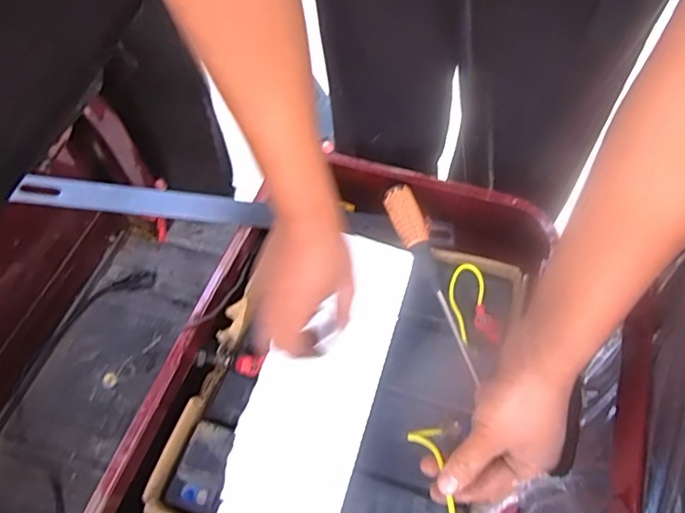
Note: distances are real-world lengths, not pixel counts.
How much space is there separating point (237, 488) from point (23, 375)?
0.509 meters

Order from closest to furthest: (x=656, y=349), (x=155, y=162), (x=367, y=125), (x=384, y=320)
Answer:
(x=656, y=349) → (x=384, y=320) → (x=367, y=125) → (x=155, y=162)

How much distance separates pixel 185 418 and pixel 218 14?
359 mm

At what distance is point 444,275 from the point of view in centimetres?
58.7

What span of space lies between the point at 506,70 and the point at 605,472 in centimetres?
35.7

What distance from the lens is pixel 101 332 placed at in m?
0.857

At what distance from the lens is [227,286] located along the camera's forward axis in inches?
21.43

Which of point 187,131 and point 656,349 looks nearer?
point 656,349

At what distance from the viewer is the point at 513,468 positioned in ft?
1.193

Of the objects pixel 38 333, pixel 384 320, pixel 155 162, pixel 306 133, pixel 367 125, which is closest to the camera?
pixel 306 133

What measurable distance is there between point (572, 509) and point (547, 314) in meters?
0.126

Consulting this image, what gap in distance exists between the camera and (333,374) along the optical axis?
0.505 m

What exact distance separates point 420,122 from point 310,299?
0.845ft

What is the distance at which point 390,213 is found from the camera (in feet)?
1.903

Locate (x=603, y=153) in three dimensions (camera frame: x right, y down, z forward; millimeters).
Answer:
(165, -65, 325)

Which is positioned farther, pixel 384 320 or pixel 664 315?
pixel 384 320

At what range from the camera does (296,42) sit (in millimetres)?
341

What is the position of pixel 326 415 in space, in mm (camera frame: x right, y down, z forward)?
(-13, 145, 488)

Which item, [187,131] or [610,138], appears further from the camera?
[187,131]

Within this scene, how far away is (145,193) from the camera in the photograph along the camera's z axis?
541 mm

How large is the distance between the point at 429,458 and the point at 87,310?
2.178 feet

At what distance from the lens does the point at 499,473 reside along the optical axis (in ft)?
1.201

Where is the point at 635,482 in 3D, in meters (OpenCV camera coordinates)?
(0.162, 0.125, 0.282)
